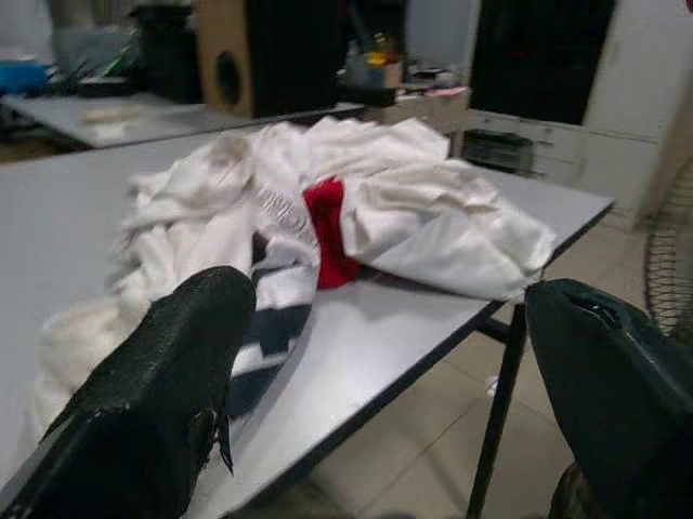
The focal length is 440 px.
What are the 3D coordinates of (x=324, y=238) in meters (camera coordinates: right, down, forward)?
(-0.021, -0.018, 0.362)

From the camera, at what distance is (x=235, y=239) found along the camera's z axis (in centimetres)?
30.7

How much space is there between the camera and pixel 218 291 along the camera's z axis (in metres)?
0.09

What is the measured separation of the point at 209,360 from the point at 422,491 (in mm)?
987

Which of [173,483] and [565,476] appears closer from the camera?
[173,483]

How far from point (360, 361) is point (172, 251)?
143mm

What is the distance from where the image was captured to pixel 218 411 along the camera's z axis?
0.08 meters

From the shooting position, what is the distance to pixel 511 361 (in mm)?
694

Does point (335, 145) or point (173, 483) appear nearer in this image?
point (173, 483)

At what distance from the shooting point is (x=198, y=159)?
42.6 centimetres

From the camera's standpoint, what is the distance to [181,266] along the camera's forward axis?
277 mm

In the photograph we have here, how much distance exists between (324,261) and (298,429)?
0.15 meters

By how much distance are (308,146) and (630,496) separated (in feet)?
1.53

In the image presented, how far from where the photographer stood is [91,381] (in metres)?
0.06

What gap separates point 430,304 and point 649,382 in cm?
28.2

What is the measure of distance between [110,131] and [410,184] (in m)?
0.72

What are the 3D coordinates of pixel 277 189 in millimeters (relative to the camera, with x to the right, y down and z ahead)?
(-58, -58, 358)

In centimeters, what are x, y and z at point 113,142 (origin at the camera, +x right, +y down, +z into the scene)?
(-43.0, -21.7, 79.7)

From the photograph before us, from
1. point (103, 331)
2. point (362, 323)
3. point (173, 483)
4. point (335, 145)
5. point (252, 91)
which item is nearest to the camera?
point (173, 483)

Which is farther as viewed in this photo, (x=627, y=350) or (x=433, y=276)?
(x=433, y=276)

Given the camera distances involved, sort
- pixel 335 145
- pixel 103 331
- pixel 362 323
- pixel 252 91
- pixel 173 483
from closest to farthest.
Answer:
pixel 173 483 → pixel 103 331 → pixel 362 323 → pixel 335 145 → pixel 252 91

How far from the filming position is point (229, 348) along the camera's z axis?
88 millimetres

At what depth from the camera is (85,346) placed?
0.23 metres
